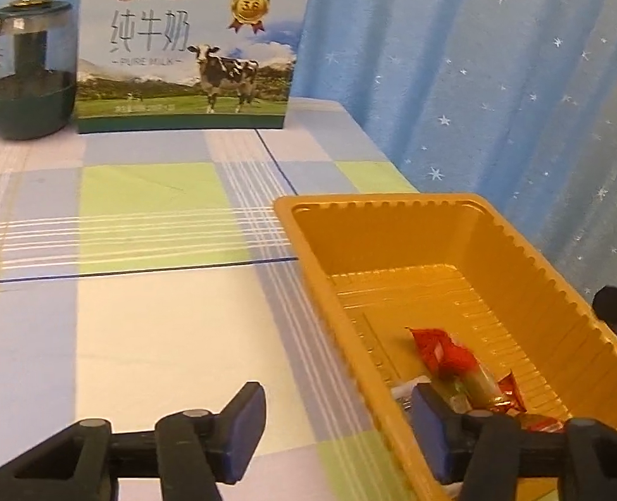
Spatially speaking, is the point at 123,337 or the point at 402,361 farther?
the point at 402,361

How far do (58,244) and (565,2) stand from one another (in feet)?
2.89

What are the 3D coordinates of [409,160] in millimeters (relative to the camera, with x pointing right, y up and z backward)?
(192, 175, -886)

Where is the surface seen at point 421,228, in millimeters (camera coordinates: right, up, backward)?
(100, 21, -415)

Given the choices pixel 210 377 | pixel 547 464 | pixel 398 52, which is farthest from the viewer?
pixel 398 52

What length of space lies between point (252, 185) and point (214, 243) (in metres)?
0.11

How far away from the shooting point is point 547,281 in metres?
0.35

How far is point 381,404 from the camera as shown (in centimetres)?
22.7

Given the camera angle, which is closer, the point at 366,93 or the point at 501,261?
the point at 501,261

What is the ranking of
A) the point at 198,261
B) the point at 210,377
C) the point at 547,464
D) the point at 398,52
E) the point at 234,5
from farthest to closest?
the point at 398,52
the point at 234,5
the point at 198,261
the point at 210,377
the point at 547,464

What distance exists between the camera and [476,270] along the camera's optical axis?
420 millimetres

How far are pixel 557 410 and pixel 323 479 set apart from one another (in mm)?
197

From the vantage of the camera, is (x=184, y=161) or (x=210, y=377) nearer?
(x=210, y=377)

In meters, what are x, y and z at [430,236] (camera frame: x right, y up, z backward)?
(0.111, 0.014, -0.424)

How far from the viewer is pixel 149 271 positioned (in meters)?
0.36

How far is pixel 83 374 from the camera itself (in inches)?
10.83

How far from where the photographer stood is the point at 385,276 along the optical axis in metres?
0.41

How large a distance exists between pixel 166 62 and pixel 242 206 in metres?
0.22

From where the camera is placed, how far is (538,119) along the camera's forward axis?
2.828 ft

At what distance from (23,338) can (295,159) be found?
0.37 meters

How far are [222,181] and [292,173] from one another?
3.23 inches

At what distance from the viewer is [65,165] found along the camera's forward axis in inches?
18.08

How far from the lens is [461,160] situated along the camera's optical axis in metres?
0.87
